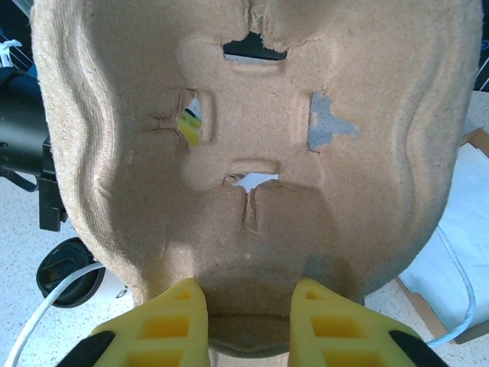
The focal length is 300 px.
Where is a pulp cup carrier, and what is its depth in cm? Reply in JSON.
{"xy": [252, 129], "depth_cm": 9.3}
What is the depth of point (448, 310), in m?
0.370
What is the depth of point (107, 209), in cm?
7.8
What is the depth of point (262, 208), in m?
0.094
